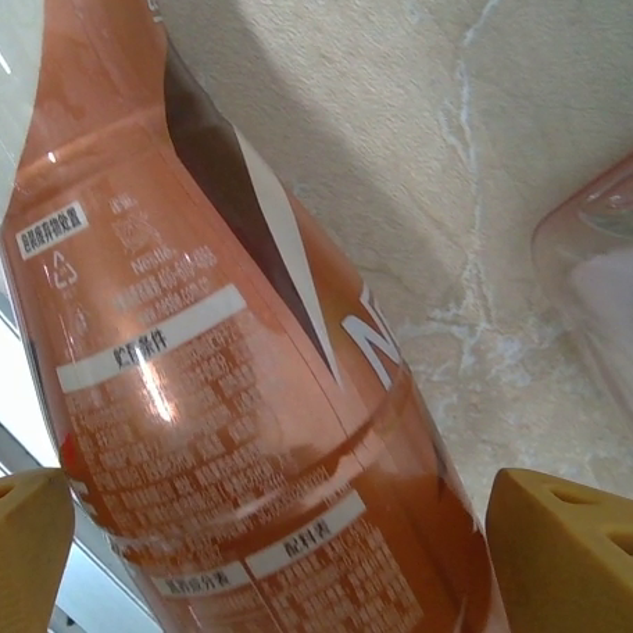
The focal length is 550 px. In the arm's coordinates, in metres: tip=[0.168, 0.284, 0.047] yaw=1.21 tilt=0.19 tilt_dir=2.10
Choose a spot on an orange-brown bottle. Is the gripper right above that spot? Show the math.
Orange-brown bottle: pixel (247, 442)
Spot straight below the gripper: (281, 493)
Error right in the image ≈ -0.006 m
Error up in the image ≈ 0.024 m
Image right, in the arm's axes = (cos(yaw), sin(yaw)) = (cos(1.21), sin(1.21)) = (0.353, 0.936)
Image up, in the arm's axes = (-sin(yaw), cos(yaw)) = (-0.936, 0.353)
Move = error right × image right + error up × image up = -0.006 × (0.353, 0.936) + 0.024 × (-0.936, 0.353) = (-0.025, 0.003) m
New position = tip + move = (0.168, 0.284) + (-0.025, 0.003) = (0.143, 0.287) m
Distance to move = √((-0.025)² + 0.003²) = 0.025 m
Lined up (within 0.02 m)? 0.025 ≥ 0.02, so no
